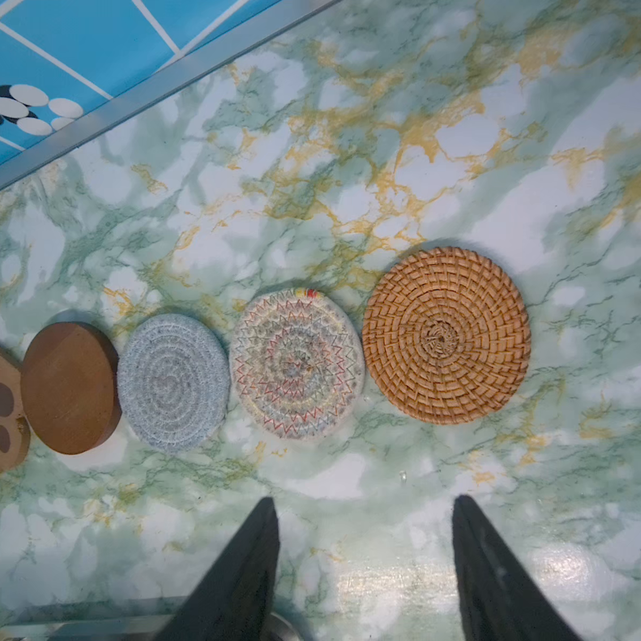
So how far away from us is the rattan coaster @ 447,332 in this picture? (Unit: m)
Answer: about 0.227 metres
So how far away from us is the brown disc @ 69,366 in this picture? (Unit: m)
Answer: about 0.302 metres
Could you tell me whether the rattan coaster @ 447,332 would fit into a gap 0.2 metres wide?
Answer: yes
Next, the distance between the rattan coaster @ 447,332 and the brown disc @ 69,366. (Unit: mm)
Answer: about 310 millimetres
